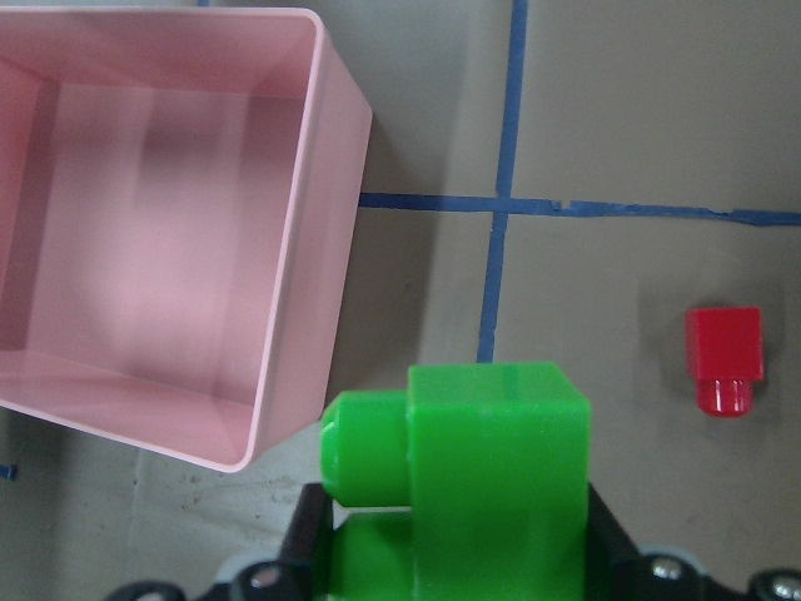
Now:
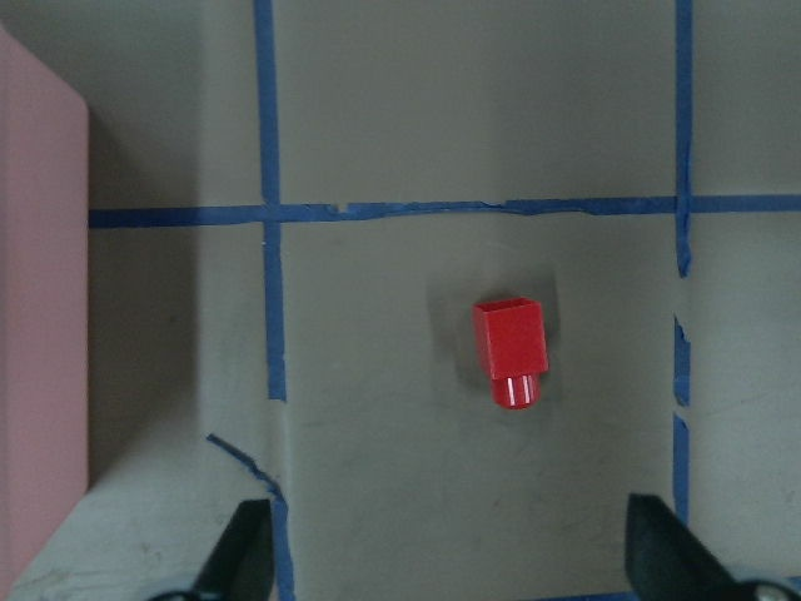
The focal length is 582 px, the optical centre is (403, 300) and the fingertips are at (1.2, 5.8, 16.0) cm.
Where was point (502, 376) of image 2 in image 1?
[710, 377]
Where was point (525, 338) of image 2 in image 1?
[739, 341]
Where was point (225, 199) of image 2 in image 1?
[464, 190]
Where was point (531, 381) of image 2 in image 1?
[742, 388]
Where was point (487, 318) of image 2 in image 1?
[699, 319]
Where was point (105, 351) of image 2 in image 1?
[353, 305]
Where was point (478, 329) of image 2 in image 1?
[689, 332]
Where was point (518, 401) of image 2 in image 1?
[725, 408]
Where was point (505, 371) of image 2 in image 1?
[714, 372]
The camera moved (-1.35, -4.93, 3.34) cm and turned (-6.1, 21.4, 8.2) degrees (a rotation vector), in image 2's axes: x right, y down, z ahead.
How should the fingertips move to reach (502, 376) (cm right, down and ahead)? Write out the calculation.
In image 1: (710, 377)
Lens distortion: small
With the camera's turn undone = (710, 377) rotated by (6.1, -21.4, -8.2) degrees = (471, 284)
Disparity in y = 284 - 376 = -92 px
Pixels from centre = 284 - 300 = -16 px
Depth = (focal length * move down - pixels from centre * move ahead) / disparity = (582 * (-4.93) - (-16) * 3.34) / (-92) = (-2869.26 - (-53.44)) / (-92) = -2815.82 / (-92) = 30.6 cm
Right of the camera = (x - centre x) * depth / focal length = (502 - 403) * 30.6 / 582 = 5.2 cm
Down from the camera = (y - centre y) * depth / focal length = (376 - 300) * 30.6 / 582 = 4.0 cm
From the fingertips = (right, down, depth) - fingertips = (5.2, 4.0, 30.6) - (1.2, 5.8, 16.0) = (4.0, -1.8, 14.6) cm
Is that point where the fingertips would close? no
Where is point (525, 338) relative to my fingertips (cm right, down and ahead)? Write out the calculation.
In image 1: (739, 341)
Lens distortion: small
With the camera's turn undone = (739, 341) rotated by (6.1, -21.4, -8.2) degrees = (490, 249)
Disparity in y = 249 - 338 = -89 px
Pixels from centre = 249 - 300 = -51 px
Depth = (focal length * move down - pixels from centre * move ahead) / disparity = (582 * (-4.93) - (-51) * 3.34) / (-89) = (-2869.26 - (-170.34)) / (-89) = -2698.92 / (-89) = 30.3 cm
Right of the camera = (x - centre x) * depth / focal length = (525 - 403) * 30.3 / 582 = 6.4 cm
Down from the camera = (y - centre y) * depth / focal length = (338 - 300) * 30.3 / 582 = 2.0 cm
From the fingertips = (right, down, depth) - fingertips = (6.4, 2.0, 30.3) - (1.2, 5.8, 16.0) = (5.2, -3.8, 14.3) cm
Is that point where the fingertips would close? no
